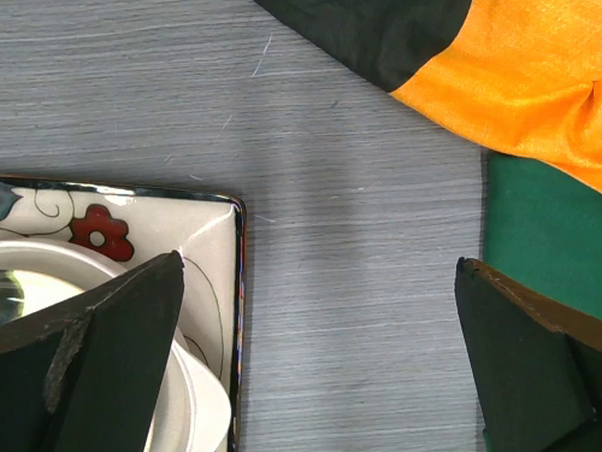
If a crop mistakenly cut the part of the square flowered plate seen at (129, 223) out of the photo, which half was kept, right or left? right
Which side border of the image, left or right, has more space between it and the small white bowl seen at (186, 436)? right
